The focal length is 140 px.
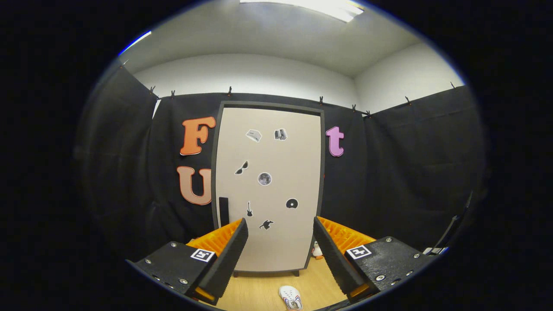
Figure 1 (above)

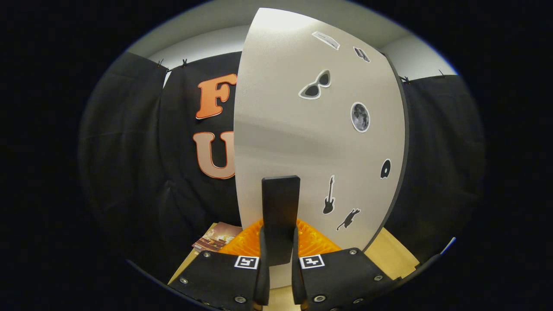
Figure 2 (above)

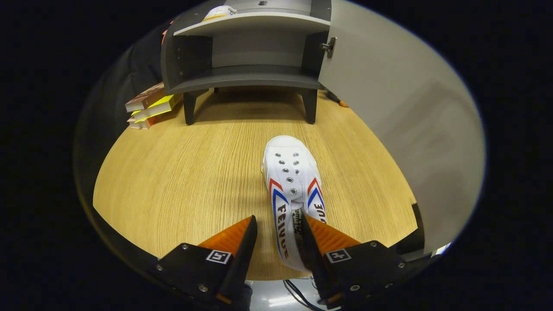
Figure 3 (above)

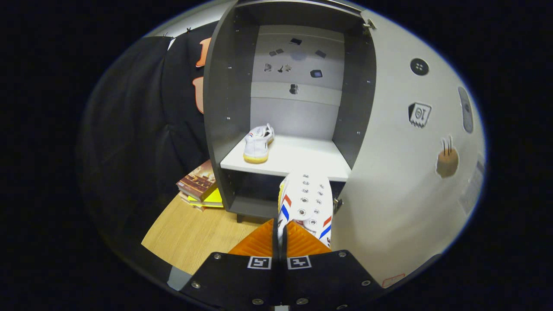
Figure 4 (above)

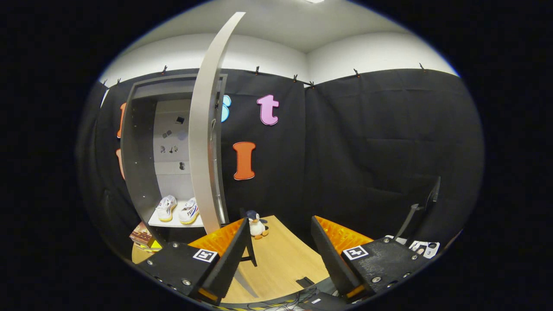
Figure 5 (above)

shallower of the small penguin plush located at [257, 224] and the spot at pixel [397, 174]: the spot at pixel [397, 174]
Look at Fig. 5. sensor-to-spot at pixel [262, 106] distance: 98.0 cm
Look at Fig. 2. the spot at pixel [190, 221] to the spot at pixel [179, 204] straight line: 16.4 cm
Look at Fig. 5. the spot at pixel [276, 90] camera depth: 101.5 cm
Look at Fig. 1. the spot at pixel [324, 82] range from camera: 155.1 cm
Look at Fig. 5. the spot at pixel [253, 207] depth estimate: 105.3 cm
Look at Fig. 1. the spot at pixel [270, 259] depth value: 45.4 cm
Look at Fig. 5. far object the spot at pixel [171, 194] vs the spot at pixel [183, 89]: the spot at pixel [171, 194]
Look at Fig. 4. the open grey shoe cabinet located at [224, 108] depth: 33.4 cm
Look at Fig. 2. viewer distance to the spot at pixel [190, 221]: 78.9 cm
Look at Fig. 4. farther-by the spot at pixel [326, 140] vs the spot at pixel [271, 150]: 9.3 cm
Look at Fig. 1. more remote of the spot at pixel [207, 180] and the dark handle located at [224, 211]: the spot at pixel [207, 180]
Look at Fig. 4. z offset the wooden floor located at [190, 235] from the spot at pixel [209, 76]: 18.9 cm
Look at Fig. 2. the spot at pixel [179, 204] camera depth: 76.6 cm
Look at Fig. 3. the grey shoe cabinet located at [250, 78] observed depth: 23.6 cm
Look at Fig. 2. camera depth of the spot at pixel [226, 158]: 75.3 cm
